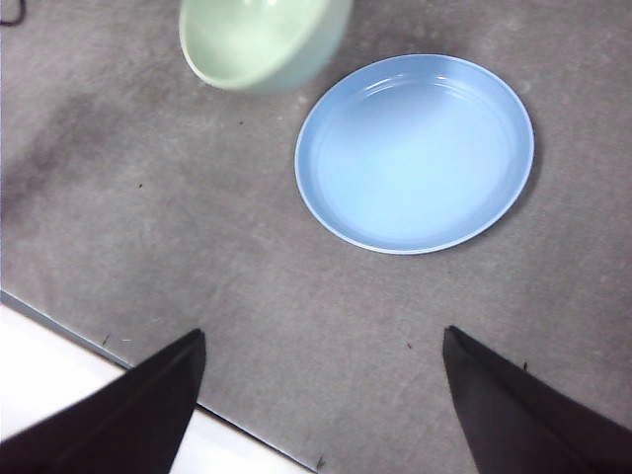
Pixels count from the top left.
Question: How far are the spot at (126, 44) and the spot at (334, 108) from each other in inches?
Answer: Around 12.2 inches, point to point.

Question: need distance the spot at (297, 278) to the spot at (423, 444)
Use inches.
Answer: My estimate is 6.3 inches.

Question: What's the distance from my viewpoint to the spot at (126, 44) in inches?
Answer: It's 22.0 inches away.

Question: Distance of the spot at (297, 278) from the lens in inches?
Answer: Roughly 15.1 inches.

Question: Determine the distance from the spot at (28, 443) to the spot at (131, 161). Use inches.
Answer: It's about 17.8 inches.

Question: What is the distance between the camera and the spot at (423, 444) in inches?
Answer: Somewhere near 12.3 inches.

